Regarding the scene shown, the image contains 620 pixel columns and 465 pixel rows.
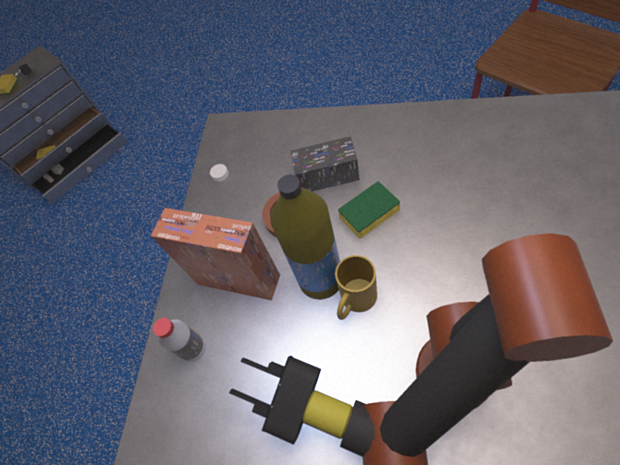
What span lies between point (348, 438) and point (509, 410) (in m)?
0.27

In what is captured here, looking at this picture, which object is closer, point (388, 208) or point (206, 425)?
point (206, 425)

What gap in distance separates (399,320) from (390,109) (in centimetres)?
51.6

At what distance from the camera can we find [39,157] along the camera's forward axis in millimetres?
2292

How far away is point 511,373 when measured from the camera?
0.46 meters

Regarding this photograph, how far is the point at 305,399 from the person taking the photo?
2.103ft

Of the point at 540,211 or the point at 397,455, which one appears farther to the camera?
the point at 540,211

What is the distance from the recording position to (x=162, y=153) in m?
2.36

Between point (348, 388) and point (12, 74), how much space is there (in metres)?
2.24

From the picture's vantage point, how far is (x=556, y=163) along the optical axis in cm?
88.6

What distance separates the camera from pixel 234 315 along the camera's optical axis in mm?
833

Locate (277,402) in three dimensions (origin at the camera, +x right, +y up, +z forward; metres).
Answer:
(-0.048, -0.253, 0.647)

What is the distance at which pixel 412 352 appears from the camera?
2.449ft

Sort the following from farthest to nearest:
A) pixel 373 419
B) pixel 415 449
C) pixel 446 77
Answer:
pixel 446 77
pixel 373 419
pixel 415 449

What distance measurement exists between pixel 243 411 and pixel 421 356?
0.31 metres

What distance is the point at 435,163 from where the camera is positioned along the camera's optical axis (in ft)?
3.06

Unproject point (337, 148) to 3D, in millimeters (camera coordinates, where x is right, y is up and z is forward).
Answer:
(57, 175, 904)
